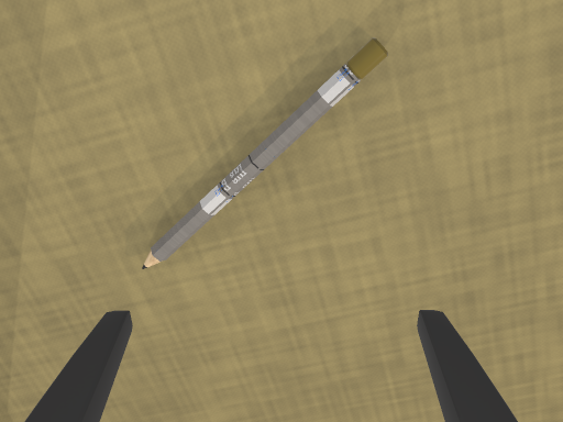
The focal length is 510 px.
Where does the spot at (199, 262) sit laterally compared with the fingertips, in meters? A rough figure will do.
0.04 left
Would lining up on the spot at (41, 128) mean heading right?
no
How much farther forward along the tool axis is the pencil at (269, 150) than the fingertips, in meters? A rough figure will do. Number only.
0.09
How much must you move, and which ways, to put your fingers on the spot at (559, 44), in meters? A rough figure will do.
0.10 right / 0.04 up / 0.10 forward
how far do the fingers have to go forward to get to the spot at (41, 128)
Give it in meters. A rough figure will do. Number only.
0.10
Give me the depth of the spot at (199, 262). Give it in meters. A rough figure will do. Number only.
0.23
